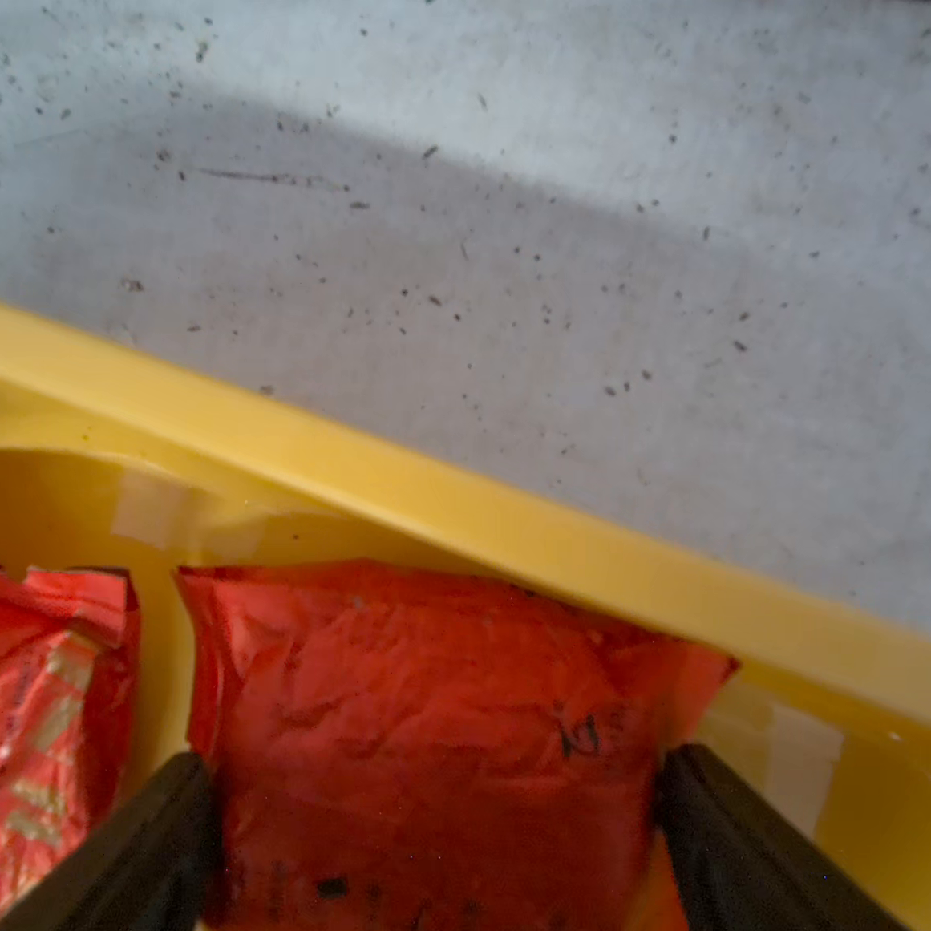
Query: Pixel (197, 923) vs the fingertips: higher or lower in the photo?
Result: lower
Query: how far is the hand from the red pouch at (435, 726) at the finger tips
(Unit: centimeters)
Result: 2.3
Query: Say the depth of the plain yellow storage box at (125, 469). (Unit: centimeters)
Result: 10.8
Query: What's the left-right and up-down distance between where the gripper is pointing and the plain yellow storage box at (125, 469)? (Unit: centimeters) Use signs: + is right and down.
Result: (-6.3, -4.0)
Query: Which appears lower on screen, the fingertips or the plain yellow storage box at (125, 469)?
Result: the fingertips
